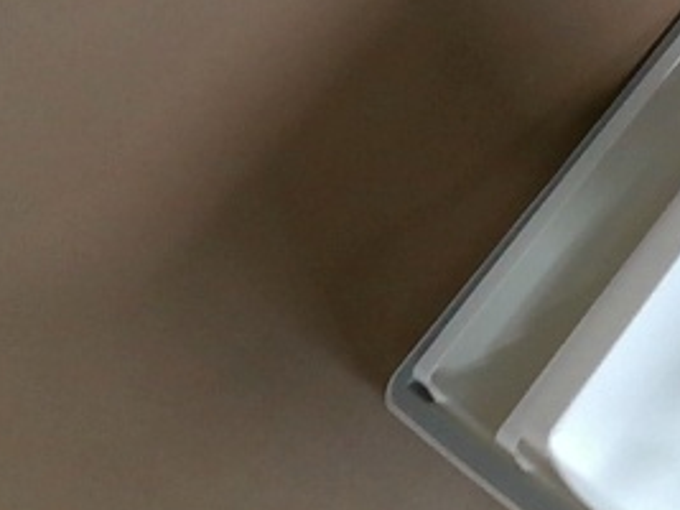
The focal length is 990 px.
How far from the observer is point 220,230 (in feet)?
1.334

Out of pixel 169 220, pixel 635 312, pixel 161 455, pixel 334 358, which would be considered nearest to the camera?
pixel 635 312

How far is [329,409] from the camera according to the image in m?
0.468

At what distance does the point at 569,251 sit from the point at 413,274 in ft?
0.267

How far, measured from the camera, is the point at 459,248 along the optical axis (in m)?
0.477

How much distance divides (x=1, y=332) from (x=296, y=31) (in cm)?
15.5

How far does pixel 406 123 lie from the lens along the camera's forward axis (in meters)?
0.435

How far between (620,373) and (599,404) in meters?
0.010

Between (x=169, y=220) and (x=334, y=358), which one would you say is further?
(x=334, y=358)

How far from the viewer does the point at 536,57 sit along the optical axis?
462 millimetres

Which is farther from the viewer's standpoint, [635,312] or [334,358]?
[334,358]

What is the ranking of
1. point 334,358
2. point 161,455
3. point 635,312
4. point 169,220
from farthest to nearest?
point 334,358 > point 161,455 > point 169,220 > point 635,312

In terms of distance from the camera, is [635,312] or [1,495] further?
[1,495]

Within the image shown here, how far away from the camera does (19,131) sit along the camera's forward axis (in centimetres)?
35.3

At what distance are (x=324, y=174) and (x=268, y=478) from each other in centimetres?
14.3

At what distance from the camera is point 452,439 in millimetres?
439

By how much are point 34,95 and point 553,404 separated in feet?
0.676

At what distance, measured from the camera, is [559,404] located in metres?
0.259

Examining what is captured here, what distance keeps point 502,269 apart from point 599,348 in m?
0.215

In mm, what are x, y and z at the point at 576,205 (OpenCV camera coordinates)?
(118, -25, 480)

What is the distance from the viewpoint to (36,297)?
377 mm

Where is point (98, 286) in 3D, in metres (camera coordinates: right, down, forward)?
(-0.088, 0.011, 0.388)

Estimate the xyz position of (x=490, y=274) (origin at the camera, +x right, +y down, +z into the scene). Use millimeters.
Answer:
(74, 9, 477)
